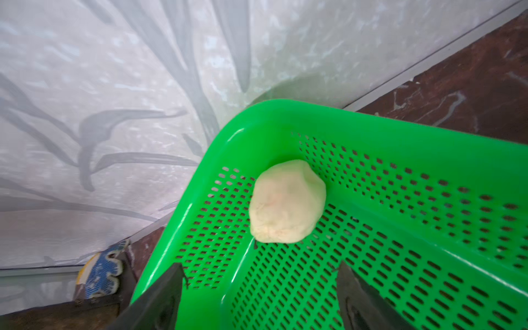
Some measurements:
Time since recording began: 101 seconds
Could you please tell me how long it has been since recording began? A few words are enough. 101 seconds
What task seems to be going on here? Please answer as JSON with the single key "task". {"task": "moving a pale object into or out of a green basket"}
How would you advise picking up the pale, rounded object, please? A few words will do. Grip gently from both sides.
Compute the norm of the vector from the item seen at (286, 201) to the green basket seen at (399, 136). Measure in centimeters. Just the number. 8.9
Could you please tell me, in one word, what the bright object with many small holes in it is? Basket
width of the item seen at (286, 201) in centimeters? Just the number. 6.8
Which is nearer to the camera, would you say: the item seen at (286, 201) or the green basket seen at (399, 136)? green basket
